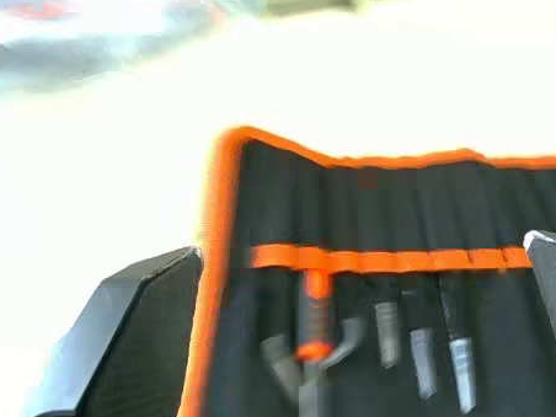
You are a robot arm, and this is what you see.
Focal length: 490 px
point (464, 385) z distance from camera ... 7.1 inches.
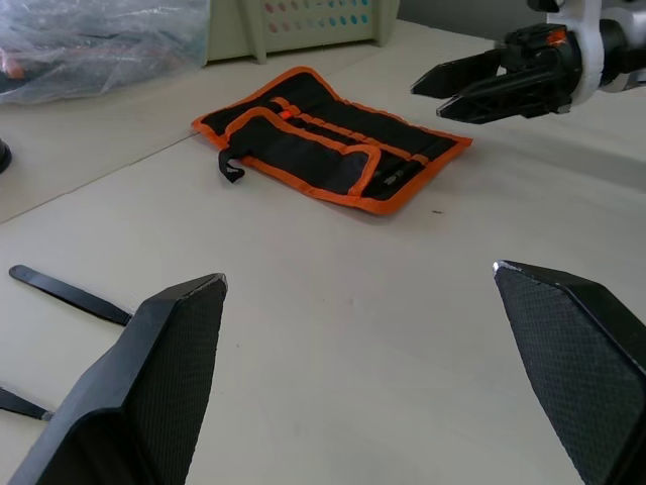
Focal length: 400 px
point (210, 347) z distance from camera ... 3.5 inches.
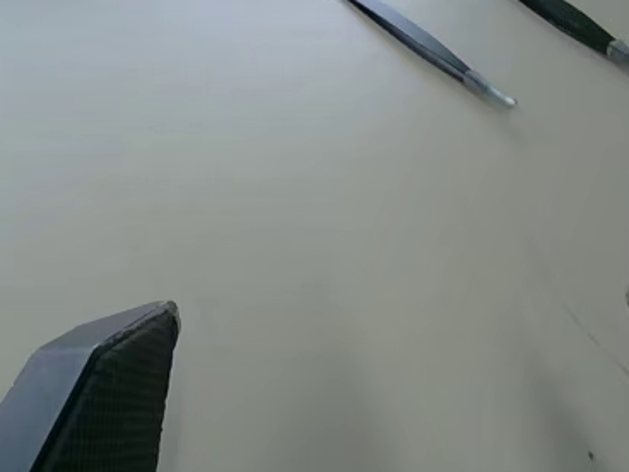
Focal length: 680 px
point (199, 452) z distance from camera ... 4.8 inches.
